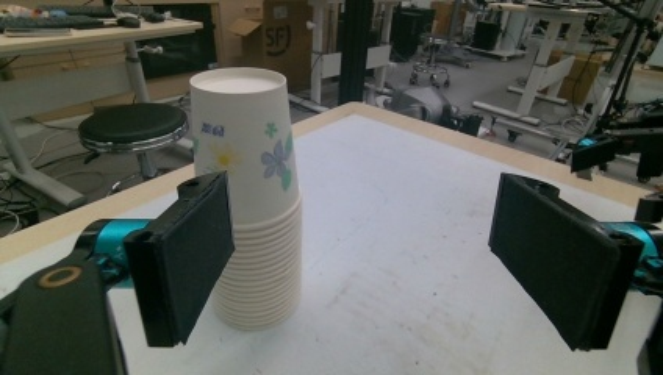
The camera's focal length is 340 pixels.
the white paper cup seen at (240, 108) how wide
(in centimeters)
about 5.5 centimeters
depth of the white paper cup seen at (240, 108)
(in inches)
about 6.9 inches
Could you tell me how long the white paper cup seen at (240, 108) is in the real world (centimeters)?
about 9.4 centimeters
